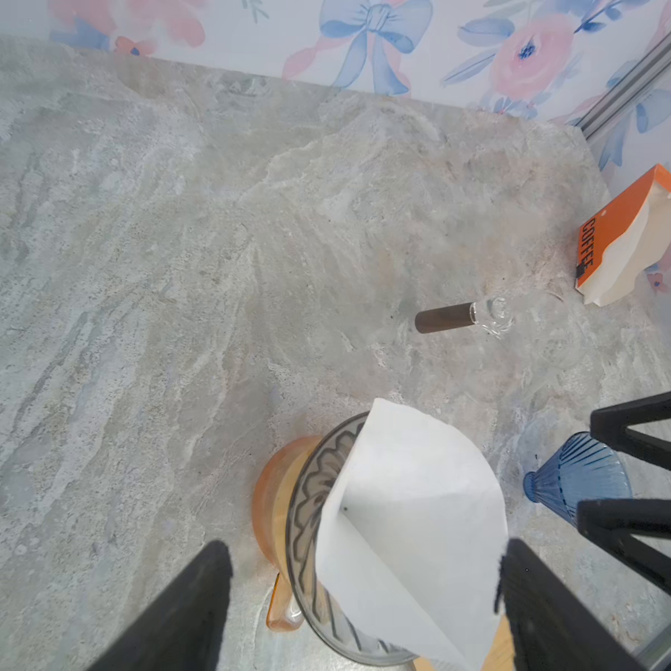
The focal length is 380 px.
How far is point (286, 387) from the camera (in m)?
0.349
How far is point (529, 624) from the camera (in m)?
0.078
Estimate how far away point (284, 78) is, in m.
0.461
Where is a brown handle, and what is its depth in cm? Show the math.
Pixel: (456, 315)
Edge pixels: (414, 323), (471, 313)
Apparent size = sqrt((471 - 414)**2 + (323 - 313)**2) = 58 px
Real size ~ 5.9 cm
Depth = focal length * real size / apparent size = 380 * 5.9 / 58 = 38.7 cm
